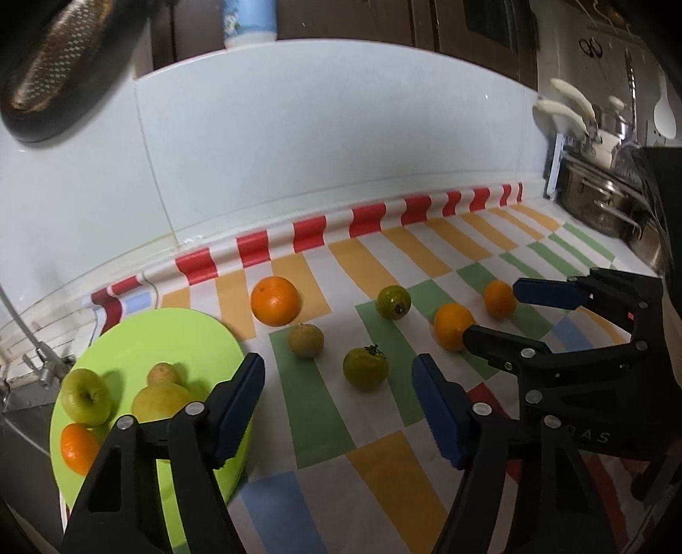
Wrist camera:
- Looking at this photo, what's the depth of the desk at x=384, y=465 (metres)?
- 0.126 metres.
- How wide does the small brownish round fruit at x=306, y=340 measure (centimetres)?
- 2.7 centimetres.
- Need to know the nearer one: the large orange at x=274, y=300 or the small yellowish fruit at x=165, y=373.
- The small yellowish fruit.
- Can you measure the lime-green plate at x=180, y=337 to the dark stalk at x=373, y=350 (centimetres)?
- 16.3 centimetres.
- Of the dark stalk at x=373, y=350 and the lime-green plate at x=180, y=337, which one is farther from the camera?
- The lime-green plate.
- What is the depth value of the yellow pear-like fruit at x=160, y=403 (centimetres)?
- 11.1 centimetres.
